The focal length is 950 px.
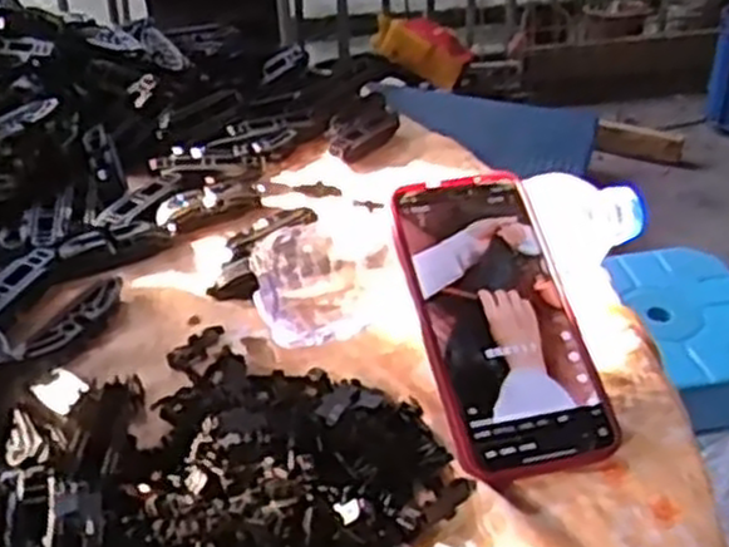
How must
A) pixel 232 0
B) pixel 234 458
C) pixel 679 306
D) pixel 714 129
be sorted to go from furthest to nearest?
1. pixel 714 129
2. pixel 232 0
3. pixel 679 306
4. pixel 234 458

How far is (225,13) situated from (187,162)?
5.615ft

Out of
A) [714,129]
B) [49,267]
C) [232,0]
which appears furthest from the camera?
[714,129]

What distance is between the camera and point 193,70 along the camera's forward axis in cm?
71.8

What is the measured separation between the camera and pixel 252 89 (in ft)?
2.403

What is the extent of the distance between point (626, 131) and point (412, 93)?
1.874 ft

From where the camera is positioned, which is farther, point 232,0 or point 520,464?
point 232,0

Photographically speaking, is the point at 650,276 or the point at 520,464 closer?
the point at 520,464

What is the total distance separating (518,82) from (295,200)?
222.1 centimetres

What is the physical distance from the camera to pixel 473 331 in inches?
18.13

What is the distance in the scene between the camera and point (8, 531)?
1.177 feet

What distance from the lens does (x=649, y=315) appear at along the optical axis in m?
1.127

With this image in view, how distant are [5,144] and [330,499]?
0.345 metres

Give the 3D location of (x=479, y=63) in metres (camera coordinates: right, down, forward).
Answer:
(0.338, -0.615, 2.778)

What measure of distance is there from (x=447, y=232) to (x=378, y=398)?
0.306 feet

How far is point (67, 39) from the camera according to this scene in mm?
707

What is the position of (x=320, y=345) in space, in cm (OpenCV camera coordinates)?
(-2.3, 3.8, 50.4)

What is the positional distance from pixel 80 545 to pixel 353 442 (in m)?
0.131

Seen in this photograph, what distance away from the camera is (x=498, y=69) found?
2753 mm

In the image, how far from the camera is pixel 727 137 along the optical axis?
8.232 feet

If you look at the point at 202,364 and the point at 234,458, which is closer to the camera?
the point at 234,458

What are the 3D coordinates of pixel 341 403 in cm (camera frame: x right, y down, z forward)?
(-1.0, 6.0, 43.8)

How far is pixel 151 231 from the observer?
585 mm
